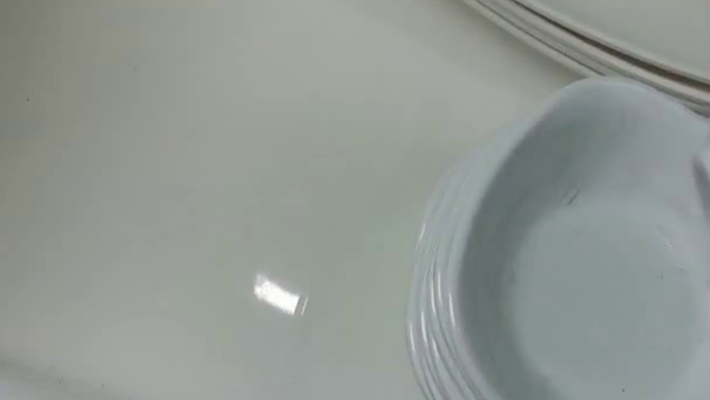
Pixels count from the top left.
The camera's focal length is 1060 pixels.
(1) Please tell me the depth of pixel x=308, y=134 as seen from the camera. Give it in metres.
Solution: ~0.389 metres.
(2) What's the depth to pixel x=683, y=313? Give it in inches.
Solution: ~13.6 inches.
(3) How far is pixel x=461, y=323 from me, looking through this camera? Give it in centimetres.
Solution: ~29.5 centimetres.
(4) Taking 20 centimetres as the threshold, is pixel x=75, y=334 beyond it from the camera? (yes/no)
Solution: Yes.
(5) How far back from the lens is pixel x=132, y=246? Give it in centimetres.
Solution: ~35.9 centimetres.
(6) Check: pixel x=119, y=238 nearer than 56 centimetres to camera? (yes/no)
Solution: Yes.
